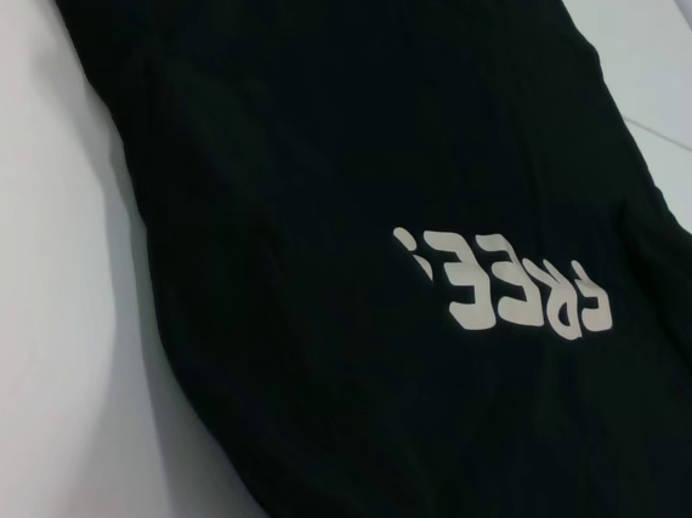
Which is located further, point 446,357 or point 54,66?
point 446,357

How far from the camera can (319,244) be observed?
0.943ft

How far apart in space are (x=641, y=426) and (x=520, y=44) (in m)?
0.291

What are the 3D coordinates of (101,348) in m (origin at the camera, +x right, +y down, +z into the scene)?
(-0.072, 0.027, 0.218)

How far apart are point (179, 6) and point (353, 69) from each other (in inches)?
4.21

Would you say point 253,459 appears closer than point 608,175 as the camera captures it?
Yes

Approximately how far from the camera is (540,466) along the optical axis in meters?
0.322

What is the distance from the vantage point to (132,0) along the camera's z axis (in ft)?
0.947

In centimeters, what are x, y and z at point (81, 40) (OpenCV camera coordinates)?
(-9.6, -7.9, 27.1)

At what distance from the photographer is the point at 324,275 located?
0.916 feet

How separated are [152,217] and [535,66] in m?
0.383

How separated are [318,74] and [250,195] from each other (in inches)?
4.73

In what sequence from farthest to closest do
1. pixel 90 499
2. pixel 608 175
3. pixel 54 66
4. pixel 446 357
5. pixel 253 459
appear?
pixel 608 175 > pixel 446 357 > pixel 54 66 > pixel 253 459 > pixel 90 499

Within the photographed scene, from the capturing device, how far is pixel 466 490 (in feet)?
0.929

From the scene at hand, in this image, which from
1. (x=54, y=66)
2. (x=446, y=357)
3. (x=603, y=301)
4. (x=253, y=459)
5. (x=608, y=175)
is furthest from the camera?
(x=608, y=175)

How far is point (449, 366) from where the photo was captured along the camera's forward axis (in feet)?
1.021

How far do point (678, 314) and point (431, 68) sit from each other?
0.225 meters

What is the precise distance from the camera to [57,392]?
0.203 m

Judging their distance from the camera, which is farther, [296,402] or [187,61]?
[187,61]

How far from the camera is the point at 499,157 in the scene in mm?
443

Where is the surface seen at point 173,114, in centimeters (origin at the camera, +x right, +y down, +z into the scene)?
(-5.9, -4.9, 25.2)

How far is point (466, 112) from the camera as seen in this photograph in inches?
17.51

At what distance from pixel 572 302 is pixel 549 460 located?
111mm
